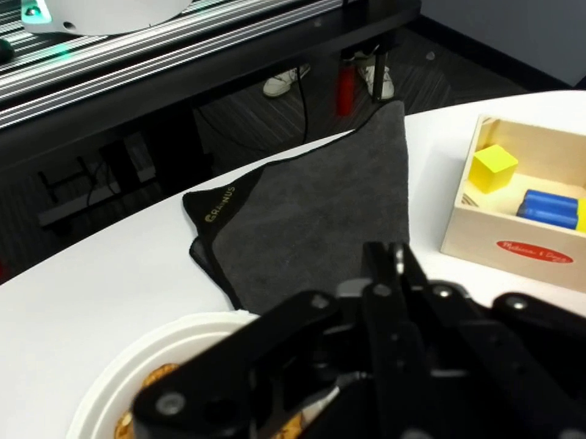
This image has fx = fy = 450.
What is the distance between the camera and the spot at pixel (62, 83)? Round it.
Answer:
39cm
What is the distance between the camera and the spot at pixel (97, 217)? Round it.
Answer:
147cm
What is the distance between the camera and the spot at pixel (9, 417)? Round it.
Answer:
32cm
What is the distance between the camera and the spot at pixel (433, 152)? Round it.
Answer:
48cm
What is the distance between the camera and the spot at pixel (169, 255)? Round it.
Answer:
41cm
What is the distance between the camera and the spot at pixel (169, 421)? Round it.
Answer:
8cm
